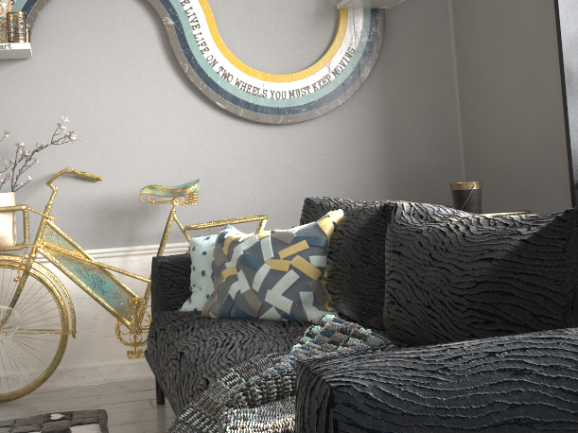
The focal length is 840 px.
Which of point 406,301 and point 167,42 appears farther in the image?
point 167,42

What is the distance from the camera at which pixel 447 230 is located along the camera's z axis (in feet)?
6.97

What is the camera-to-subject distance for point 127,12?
12.6 feet

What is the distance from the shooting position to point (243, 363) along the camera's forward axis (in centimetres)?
208

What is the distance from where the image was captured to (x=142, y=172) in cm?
387

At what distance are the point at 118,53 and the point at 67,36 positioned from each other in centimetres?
25

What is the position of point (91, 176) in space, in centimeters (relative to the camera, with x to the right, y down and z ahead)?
(-82, -17, 344)

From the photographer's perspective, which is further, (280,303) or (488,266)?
(280,303)

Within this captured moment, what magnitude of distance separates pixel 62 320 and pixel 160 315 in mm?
657

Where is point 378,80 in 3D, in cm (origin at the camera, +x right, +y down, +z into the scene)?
(45, -68, 417)

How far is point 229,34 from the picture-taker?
396 centimetres

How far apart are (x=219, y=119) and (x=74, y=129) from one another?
68 centimetres

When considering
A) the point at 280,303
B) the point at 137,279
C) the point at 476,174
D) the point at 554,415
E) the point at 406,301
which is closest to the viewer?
the point at 554,415

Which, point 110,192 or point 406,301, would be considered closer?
point 406,301

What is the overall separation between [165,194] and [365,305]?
1.37 meters

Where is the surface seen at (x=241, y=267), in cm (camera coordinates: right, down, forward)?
(-16, 17, 288)

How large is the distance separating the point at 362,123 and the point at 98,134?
1.29 meters

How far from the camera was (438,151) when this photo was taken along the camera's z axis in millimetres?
4265

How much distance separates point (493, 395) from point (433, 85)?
3.09 meters

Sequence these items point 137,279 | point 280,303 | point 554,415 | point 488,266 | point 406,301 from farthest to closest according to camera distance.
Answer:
point 137,279 > point 280,303 > point 406,301 > point 488,266 > point 554,415

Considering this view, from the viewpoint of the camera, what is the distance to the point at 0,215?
11.4ft

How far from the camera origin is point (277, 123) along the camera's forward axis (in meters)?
4.00

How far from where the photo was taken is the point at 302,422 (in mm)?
1354
